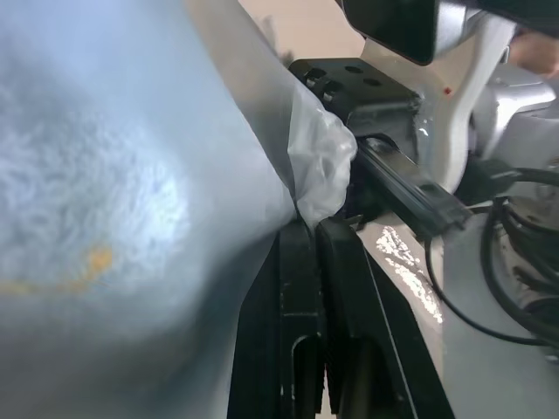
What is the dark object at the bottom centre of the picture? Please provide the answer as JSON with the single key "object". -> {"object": "robot gripper"}
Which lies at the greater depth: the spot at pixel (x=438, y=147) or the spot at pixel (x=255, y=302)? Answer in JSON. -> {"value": "spot at pixel (x=438, y=147)"}
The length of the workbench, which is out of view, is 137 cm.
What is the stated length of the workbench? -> 137 cm
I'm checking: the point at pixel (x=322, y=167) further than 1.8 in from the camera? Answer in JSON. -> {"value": true}
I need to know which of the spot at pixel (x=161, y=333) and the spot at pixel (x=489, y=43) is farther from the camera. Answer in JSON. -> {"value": "spot at pixel (x=489, y=43)"}
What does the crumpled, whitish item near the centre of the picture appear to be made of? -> Thin, translucent plastic
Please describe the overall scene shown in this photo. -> The photo is a close-up view in which black gripper fingers meet a crumpled, translucent whitish material. A large, pale bluish surface with a yellowish mark fills the left side. Mechanical equipment in black, white and silver, along with dark cables, is visible on the right.
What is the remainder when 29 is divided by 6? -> The remainder is 5
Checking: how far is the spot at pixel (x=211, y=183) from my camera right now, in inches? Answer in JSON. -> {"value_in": 2.9}
